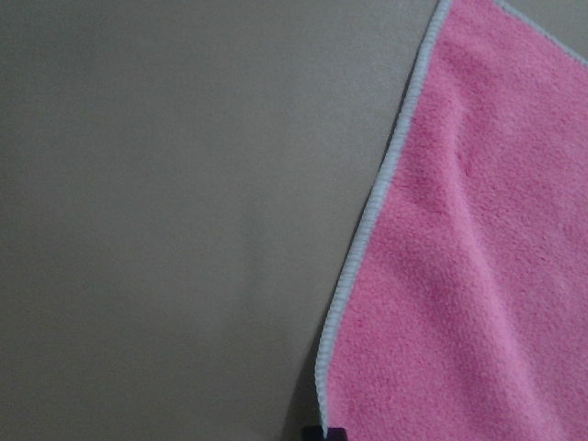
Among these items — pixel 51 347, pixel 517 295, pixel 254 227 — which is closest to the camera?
pixel 51 347

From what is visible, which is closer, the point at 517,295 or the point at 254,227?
the point at 254,227

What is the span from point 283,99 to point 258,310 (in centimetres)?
8.9

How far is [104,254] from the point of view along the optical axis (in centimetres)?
15.2

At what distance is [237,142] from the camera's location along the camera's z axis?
0.173m

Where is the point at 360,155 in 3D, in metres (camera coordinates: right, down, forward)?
(0.030, -0.030, 0.189)

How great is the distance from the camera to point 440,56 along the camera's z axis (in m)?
0.208

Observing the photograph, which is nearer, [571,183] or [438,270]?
[438,270]

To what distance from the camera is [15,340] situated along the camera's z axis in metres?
0.141

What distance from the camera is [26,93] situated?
0.152 metres

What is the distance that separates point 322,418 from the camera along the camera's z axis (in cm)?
16.2

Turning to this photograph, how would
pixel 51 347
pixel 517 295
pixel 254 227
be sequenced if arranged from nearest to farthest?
pixel 51 347, pixel 254 227, pixel 517 295

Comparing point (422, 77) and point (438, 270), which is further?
point (422, 77)

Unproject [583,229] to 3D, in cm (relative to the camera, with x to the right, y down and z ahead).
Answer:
(14.6, 0.3, 21.4)

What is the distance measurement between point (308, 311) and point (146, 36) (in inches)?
4.99

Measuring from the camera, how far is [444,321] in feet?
0.593

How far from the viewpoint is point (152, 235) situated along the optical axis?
158 mm

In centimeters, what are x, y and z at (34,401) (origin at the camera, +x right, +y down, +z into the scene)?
(-8.5, 5.9, 14.0)

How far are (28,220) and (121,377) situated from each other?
6.3 centimetres

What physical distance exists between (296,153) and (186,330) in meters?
0.083

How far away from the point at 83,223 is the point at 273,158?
7.6cm

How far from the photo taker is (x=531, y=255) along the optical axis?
0.202 m

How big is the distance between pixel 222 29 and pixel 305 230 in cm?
9.1
